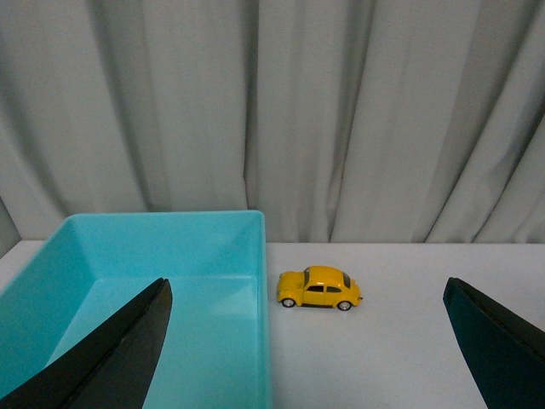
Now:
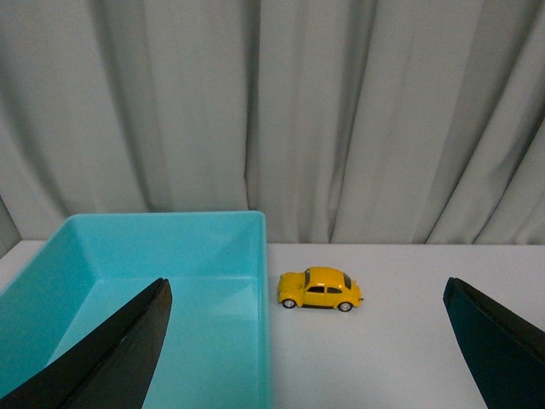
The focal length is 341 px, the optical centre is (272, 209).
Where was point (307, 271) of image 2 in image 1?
[307, 270]
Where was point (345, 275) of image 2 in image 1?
[344, 274]
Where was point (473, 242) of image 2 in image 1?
[472, 241]
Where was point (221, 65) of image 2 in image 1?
[220, 64]
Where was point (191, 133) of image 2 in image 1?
[190, 132]
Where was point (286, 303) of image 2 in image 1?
[285, 302]
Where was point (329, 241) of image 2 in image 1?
[329, 240]
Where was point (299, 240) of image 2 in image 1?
[298, 239]
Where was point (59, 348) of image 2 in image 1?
[58, 348]
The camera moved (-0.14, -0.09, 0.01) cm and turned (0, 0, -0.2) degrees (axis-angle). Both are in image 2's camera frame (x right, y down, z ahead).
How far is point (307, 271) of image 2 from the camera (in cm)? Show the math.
Same point in image 1: (307, 270)
Lens distortion: small
Without the rotation = (307, 270) rotated by (0, 0, 0.2) degrees = (307, 270)
Shift in y = 270 - 271 = -1 px, too small to triangulate
Depth ≈ 43.2 cm
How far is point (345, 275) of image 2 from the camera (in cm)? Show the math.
Same point in image 1: (344, 274)
Lens distortion: small
Without the rotation = (344, 274) rotated by (0, 0, 0.2) degrees = (344, 274)
Shift in x = 344 - 345 = -1 px, too small to triangulate
Depth ≈ 43.0 cm
